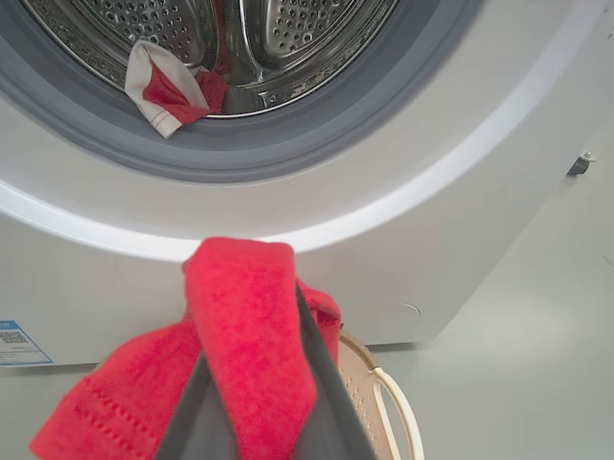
The estimated depth of the spot at pixel (549, 396) from the camera is 52 centimeters.
The segment joining the spot at pixel (126, 232) and the spot at pixel (486, 45) has a length of 30 centimeters.
The distance from the camera to the spot at pixel (74, 321) is 35 centimeters.
Seen from the camera, the spot at pixel (126, 232) lies at a depth of 29 centimeters.
From the camera's viewpoint, the closer of the spot at pixel (575, 11) and the spot at pixel (456, 233) is the spot at pixel (575, 11).
From where the picture was taken, the spot at pixel (486, 45) is about 25 centimeters away.
